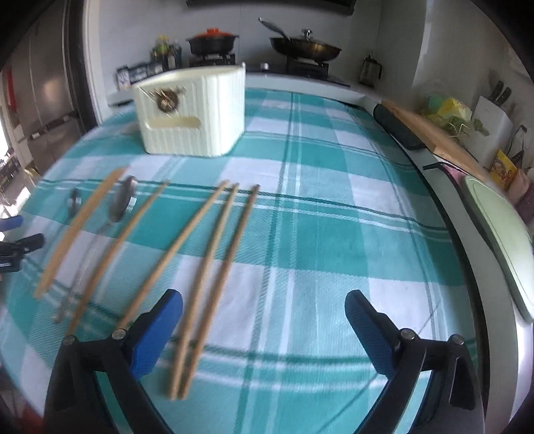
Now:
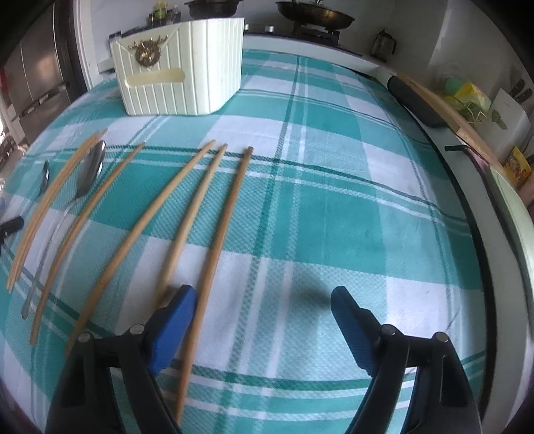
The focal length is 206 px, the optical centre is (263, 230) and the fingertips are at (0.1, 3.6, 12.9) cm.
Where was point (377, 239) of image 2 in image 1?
[360, 249]
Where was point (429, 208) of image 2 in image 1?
[407, 222]
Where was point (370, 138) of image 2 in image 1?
[355, 168]
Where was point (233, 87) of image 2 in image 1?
[238, 131]
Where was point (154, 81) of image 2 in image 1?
[172, 126]
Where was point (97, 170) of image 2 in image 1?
[128, 201]
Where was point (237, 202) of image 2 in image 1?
[250, 228]
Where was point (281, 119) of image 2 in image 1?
[280, 159]
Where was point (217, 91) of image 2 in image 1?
[226, 136]
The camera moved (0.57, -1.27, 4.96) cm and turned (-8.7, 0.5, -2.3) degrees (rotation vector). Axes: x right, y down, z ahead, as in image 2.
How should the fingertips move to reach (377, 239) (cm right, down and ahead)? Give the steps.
Same point in image 1: (360, 249)
Lens distortion: too large to triangulate
Depth: about 14.8 cm
Right of the camera: about 9.3 cm
Down from the camera: about 0.7 cm
Offset = (right, down, depth) - fingertips = (9.3, 0.7, 14.8) - (0.1, 3.6, 12.9) = (9.2, -2.9, 1.9) cm
If I closed now, would that point be between the fingertips? no
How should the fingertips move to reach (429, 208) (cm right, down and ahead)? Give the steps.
Same point in image 1: (407, 222)
Lens distortion: too large to triangulate
Depth: about 17.5 cm
Right of the camera: about 18.8 cm
Down from the camera: about -2.6 cm
Offset = (right, down, depth) - fingertips = (18.8, -2.6, 17.5) - (0.1, 3.6, 12.9) = (18.7, -6.2, 4.6) cm
If I closed now, would that point be between the fingertips? no
